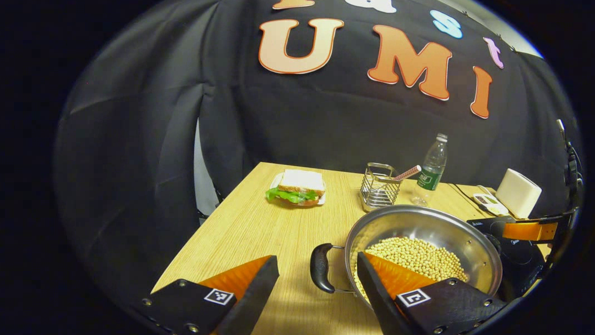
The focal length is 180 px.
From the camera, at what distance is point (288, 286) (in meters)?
0.196

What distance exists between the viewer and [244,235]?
29.3 centimetres

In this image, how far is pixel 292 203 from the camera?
0.387m

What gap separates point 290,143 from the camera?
2.375 ft

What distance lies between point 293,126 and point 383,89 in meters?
0.389

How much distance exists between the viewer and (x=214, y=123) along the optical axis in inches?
27.89

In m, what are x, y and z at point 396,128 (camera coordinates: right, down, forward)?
(0.380, -0.179, 0.601)

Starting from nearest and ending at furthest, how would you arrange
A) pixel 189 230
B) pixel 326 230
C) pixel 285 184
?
1. pixel 326 230
2. pixel 285 184
3. pixel 189 230

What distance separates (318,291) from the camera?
189 millimetres

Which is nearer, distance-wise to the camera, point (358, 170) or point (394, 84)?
point (394, 84)

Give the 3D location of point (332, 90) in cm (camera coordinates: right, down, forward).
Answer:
(12.2, -32.4, 59.3)

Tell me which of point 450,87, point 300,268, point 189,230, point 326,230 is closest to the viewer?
point 300,268

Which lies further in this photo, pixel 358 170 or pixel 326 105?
pixel 358 170

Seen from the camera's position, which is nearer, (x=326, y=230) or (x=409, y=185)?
(x=326, y=230)

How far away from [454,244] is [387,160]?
0.506 m

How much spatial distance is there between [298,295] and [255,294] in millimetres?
146

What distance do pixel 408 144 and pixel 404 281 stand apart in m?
0.690

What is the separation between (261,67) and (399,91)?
0.554 meters

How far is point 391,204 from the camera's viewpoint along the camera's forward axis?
0.384 m

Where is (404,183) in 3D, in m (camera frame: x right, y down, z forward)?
(0.370, 0.062, 0.535)

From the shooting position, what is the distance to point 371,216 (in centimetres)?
25.1

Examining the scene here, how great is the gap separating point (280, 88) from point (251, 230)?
583 mm

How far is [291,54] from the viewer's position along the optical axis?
55.4 centimetres
